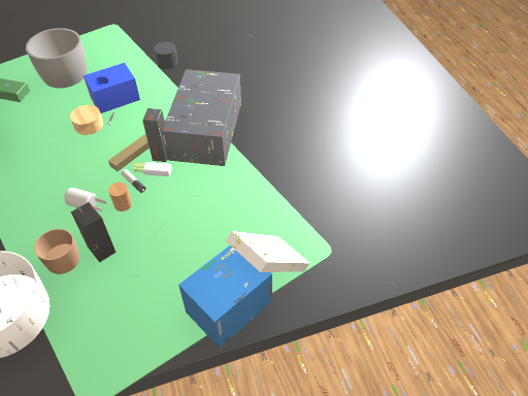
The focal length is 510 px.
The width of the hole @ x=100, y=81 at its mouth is 2.3 cm.
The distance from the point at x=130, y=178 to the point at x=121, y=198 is 5.0 cm.
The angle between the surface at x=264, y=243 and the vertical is 42 deg.
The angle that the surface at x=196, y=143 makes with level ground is 90 deg.
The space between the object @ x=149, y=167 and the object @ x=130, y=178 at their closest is 0.6 cm.
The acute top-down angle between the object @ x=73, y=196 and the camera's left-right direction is 19 deg.
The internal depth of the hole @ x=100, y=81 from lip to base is 1.3 cm.
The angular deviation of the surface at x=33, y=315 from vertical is 2 deg.
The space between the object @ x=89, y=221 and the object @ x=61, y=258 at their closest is 1.0 cm.
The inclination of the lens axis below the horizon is 51 deg.
